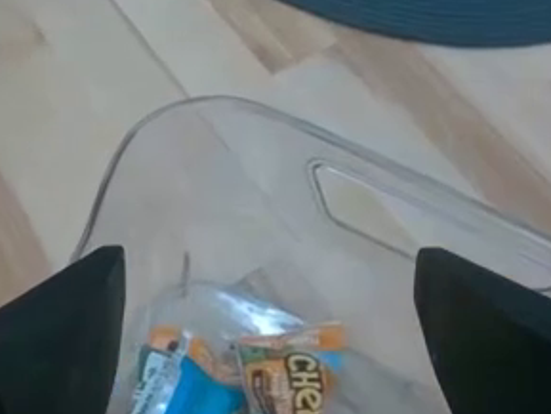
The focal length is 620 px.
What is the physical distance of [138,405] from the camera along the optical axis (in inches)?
8.26

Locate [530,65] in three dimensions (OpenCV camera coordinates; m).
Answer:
(0.140, -0.078, 0.351)

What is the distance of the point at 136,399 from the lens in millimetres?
213

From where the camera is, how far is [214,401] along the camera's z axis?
0.22m

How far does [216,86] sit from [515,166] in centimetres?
15.3

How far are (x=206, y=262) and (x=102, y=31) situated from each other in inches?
5.42

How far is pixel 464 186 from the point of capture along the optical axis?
307 mm

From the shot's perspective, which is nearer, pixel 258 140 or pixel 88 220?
pixel 88 220

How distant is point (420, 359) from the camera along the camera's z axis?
264mm

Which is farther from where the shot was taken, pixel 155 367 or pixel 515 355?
pixel 155 367

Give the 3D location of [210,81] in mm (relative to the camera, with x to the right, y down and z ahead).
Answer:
(-33, -64, 309)

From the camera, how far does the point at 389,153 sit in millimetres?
308

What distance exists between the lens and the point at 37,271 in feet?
0.82

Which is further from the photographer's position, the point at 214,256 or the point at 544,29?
the point at 544,29

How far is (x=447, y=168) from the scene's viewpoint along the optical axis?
1.017ft

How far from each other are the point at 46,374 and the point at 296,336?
0.580 feet

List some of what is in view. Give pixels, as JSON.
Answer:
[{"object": "clear plastic tray", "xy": [367, 229]}]

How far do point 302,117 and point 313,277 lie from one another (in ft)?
0.27
